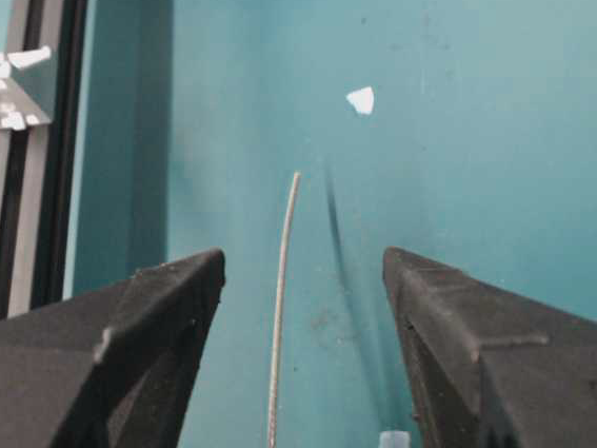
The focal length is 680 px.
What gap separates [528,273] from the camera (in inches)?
8.68

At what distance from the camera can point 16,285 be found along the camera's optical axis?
0.656 ft

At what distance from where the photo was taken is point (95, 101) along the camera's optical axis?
26.8 centimetres

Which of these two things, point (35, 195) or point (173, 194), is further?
point (173, 194)

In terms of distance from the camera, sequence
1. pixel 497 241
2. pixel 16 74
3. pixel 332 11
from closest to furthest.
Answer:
pixel 16 74 → pixel 497 241 → pixel 332 11

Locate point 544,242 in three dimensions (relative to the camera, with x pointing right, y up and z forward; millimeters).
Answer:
(81, -6, 224)

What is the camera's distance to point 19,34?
23.7cm

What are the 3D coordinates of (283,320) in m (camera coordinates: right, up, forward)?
(-0.005, -0.032, 0.225)

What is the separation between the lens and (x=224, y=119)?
258 millimetres

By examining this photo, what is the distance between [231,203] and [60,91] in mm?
69

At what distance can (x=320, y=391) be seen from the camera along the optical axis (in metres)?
0.21

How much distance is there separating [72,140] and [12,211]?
0.115ft

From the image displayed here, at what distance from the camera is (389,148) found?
0.803 ft

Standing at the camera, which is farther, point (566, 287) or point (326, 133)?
point (326, 133)

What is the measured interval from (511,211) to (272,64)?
0.347ft

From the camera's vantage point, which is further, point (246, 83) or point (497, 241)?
point (246, 83)

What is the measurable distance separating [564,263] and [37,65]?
17.9cm

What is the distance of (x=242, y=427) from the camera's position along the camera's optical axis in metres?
0.21

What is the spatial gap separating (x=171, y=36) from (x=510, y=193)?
0.15 metres

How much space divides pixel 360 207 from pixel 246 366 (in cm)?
6.7

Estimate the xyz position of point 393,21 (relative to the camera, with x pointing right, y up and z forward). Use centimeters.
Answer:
(3.7, 7.8, 26.6)

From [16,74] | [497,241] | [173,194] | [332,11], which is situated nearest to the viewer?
[16,74]

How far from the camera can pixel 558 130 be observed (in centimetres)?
23.9
